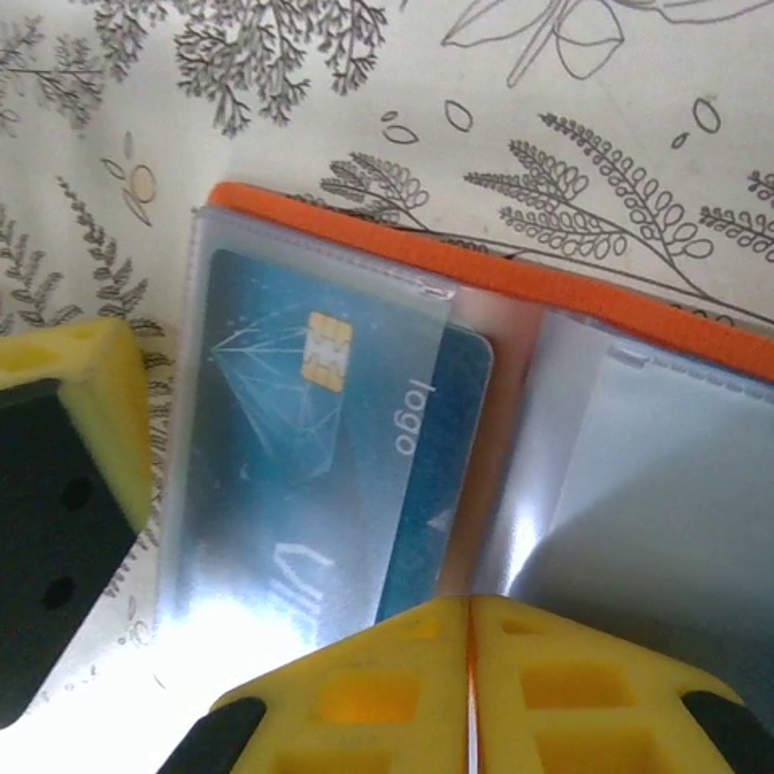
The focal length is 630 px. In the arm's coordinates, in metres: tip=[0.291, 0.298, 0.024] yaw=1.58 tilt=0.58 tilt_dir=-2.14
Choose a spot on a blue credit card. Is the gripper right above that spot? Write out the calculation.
Blue credit card: pixel (289, 436)
Where the gripper would land: (496, 601)
Offset right in the picture ≈ -0.040 m
Offset up in the picture ≈ 0.023 m
Picture right, in the arm's axes = (cos(yaw), sin(yaw)) = (cos(1.58), sin(1.58)) = (-0.009, 1.000)
Picture up, in the arm's axes = (-sin(yaw), cos(yaw)) = (-1.000, -0.009)
Move = offset right × picture right + offset up × picture up = -0.040 × (-0.009, 1.000) + 0.023 × (-1.000, -0.009) = (-0.023, -0.040) m
Target = tip + move = (0.291, 0.298) + (-0.023, -0.040) = (0.268, 0.258) m
Length of the move = √((-0.023)² + (-0.040)²) = 0.046 m
Lined up (within 0.02 m)? 0.046 ≥ 0.02, so no
